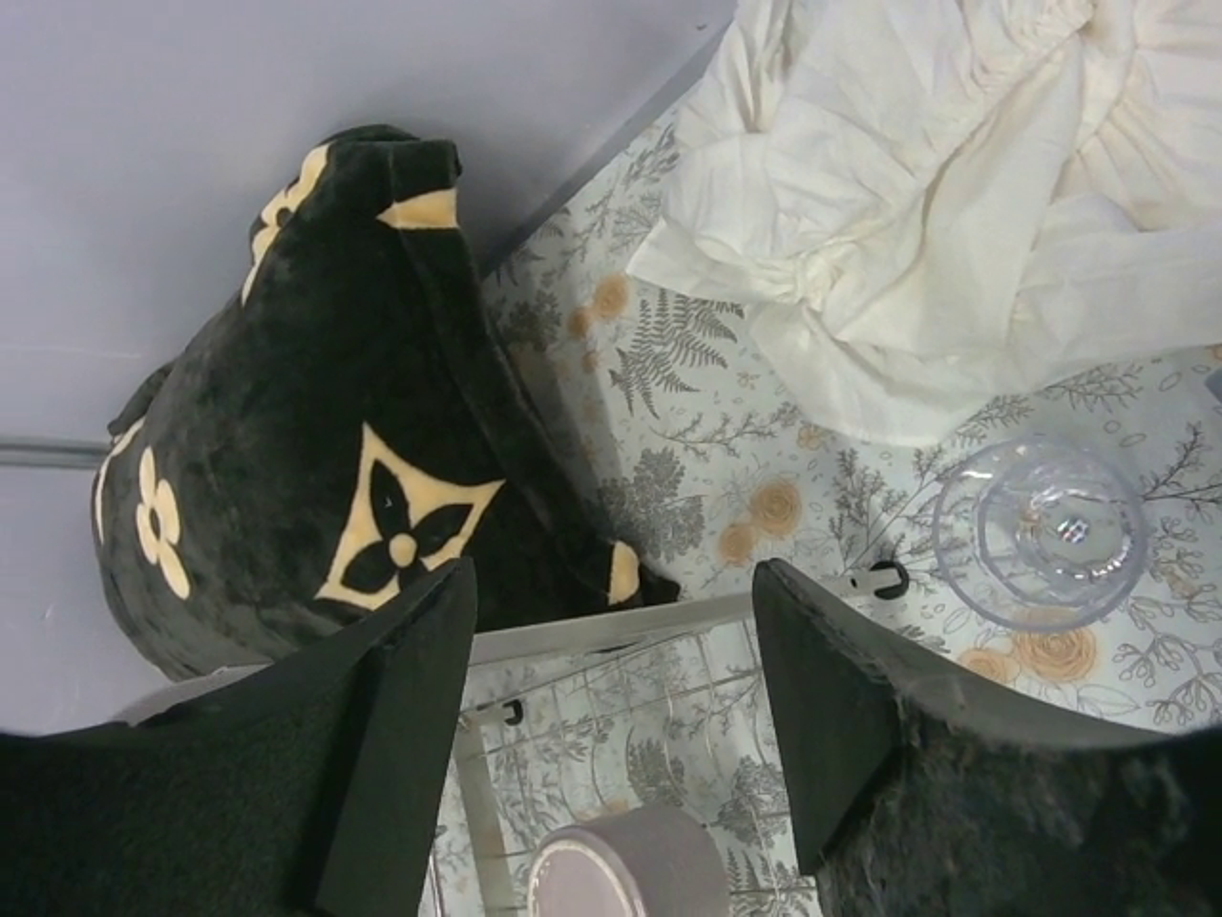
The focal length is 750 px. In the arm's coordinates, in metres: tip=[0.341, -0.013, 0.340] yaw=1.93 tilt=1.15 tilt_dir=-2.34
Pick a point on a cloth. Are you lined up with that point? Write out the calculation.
Cloth: pixel (957, 199)
Where the gripper would land, going straight down: (1062, 547)
Offset right in the image ≈ -0.019 m
Offset up in the image ≈ 0.171 m
Image right, in the arm's axes = (cos(yaw), sin(yaw)) = (cos(1.93), sin(1.93)) = (-0.352, 0.936)
Image up, in the arm's axes = (-sin(yaw), cos(yaw)) = (-0.936, -0.352)
Move = offset right × image right + offset up × image up = -0.019 × (-0.352, 0.936) + 0.171 × (-0.936, -0.352) = (-0.153, -0.078) m
New position = tip + move = (0.341, -0.013) + (-0.153, -0.078) = (0.188, -0.091) m
Distance to move = √((-0.153)² + (-0.078)²) = 0.172 m
Lined up (within 0.02 m)? 0.172 ≥ 0.02, so no
